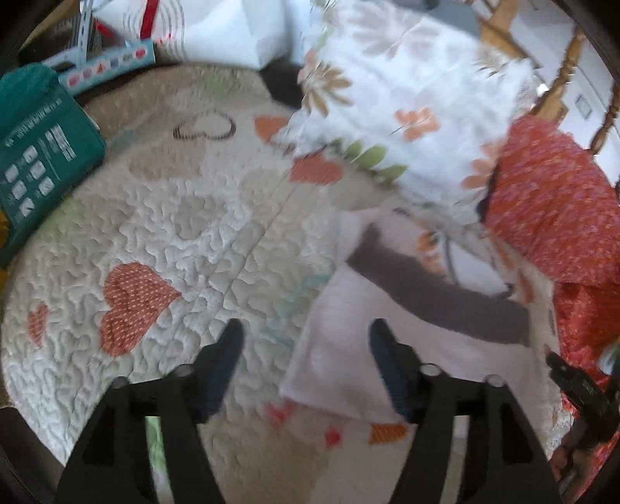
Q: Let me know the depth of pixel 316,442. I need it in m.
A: 0.160 m
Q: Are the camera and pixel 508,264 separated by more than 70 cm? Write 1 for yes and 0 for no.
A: 0
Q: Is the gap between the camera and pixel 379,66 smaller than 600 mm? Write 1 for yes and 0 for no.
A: 1
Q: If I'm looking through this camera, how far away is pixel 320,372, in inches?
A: 7.9 in
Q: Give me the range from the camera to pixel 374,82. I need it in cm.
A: 31.8 cm
